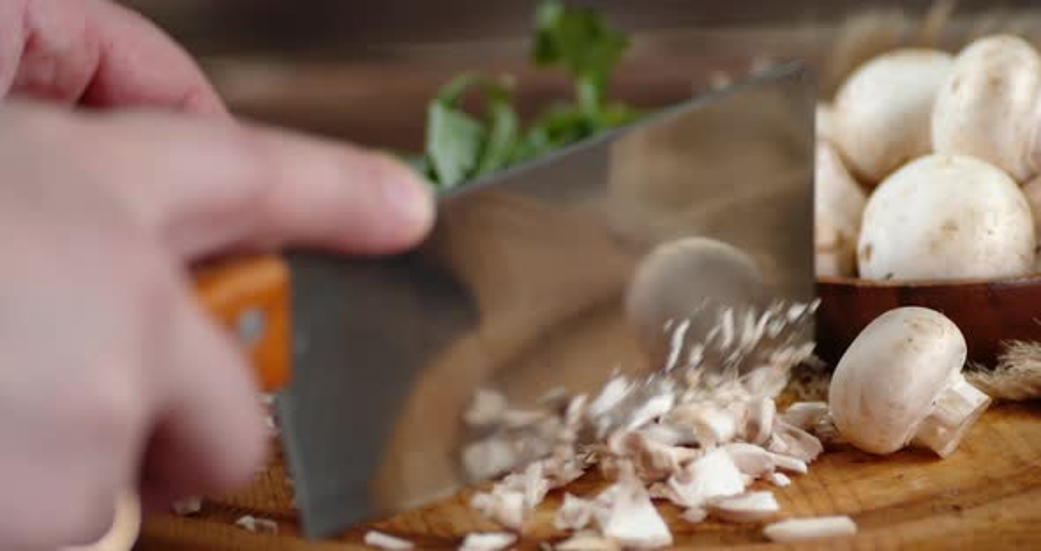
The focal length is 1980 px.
<question>Need depth of the knife from the camera.
A. 21.0 inches
B. 44.6 inches</question>
<answer>A</answer>
<question>Tell me the distance from the viewpoint to the chopped mushroom piece seen at (x=810, y=528).
A. 21.9 inches
B. 41.5 inches</question>
<answer>A</answer>
<question>Which is at a greater distance from the camera, the point at (x=385, y=237) or the white button mushroom seen at (x=906, y=385)?
A. the point at (x=385, y=237)
B. the white button mushroom seen at (x=906, y=385)</question>
<answer>B</answer>
<question>Tell me by how much the point at (x=891, y=99) is farther from the camera than the point at (x=450, y=223).
A. 1.2 inches
B. 4.2 inches
C. 7.7 inches
D. 2.2 inches</question>
<answer>C</answer>
<question>What's the z-distance of the point at (x=944, y=391) from the camera?
A. 48.7 inches
B. 11.4 inches
C. 5.5 inches
D. 23.6 inches</question>
<answer>D</answer>
<question>Quick check: how far is the chopped mushroom piece seen at (x=810, y=528) from the knife seen at (x=509, y=290)?
A. 4.3 inches
B. 2.4 inches
C. 1.3 inches
D. 7.9 inches</question>
<answer>A</answer>
